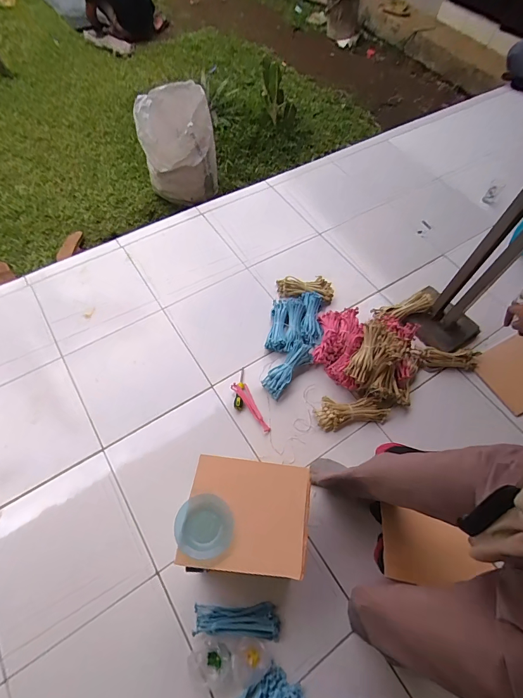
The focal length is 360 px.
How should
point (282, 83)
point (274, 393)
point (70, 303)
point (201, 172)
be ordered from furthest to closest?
1. point (282, 83)
2. point (201, 172)
3. point (70, 303)
4. point (274, 393)

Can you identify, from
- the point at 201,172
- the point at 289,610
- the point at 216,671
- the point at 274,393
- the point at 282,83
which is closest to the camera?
the point at 216,671

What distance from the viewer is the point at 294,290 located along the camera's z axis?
1367 millimetres

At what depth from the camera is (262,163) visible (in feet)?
6.870

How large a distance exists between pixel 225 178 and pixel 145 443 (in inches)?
61.71

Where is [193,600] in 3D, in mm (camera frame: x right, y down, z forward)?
(-174, 644, 916)

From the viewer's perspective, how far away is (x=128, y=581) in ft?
3.069

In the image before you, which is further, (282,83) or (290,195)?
(282,83)

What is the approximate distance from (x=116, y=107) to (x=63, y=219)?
3.231 ft

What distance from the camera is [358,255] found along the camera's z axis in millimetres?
1688

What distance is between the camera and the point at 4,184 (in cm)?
191.2

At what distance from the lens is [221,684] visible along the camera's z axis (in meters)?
0.818

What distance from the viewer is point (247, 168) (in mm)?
2062

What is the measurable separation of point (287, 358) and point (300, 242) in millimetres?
539

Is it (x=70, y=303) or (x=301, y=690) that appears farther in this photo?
(x=70, y=303)

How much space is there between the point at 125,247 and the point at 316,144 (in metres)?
1.487

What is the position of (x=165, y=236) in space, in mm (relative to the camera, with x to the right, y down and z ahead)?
(-394, -462, 1472)

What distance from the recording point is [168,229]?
1.495 m

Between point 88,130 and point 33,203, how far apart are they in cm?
67.0

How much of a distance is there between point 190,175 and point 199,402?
1130mm

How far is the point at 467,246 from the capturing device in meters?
1.470

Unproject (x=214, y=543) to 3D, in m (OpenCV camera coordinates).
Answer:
(-0.103, 0.423, 0.779)

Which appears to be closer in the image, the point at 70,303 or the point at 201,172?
the point at 70,303
